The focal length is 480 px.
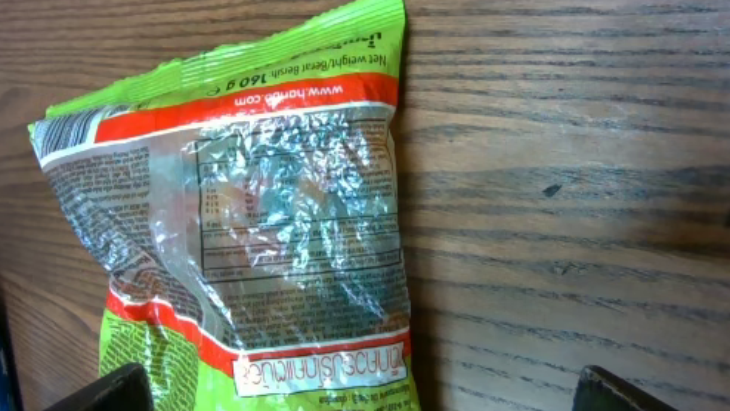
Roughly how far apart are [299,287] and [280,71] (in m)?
0.06

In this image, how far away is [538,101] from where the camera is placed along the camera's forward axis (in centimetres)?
12.7

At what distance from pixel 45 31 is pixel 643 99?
0.876 ft

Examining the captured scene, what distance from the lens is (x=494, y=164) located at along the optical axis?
0.14 meters

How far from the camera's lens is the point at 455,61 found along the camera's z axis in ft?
0.45

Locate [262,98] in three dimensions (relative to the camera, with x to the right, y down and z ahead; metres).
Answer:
(-0.029, -0.030, 0.135)

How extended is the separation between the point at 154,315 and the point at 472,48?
13.9 cm

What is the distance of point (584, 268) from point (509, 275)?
0.066 ft

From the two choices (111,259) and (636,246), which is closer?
(636,246)

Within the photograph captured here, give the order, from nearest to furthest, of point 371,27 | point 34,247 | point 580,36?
1. point 580,36
2. point 371,27
3. point 34,247

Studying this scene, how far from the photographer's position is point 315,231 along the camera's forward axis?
13.3 centimetres

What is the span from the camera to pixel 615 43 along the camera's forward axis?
0.12 m

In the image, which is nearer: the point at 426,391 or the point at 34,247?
the point at 426,391

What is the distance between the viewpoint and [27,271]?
29.2cm

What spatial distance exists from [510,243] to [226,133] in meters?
0.09

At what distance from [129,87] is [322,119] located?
83 mm

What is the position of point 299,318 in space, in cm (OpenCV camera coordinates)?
(-1.9, 3.2, 13.4)

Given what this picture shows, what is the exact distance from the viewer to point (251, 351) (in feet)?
0.44

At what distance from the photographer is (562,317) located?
13.2 centimetres

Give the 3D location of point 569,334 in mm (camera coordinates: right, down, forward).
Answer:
(56, 36, 132)

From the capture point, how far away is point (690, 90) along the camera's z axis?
11.0 centimetres

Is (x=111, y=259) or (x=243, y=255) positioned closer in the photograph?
(x=243, y=255)

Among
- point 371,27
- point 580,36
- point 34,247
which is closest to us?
point 580,36
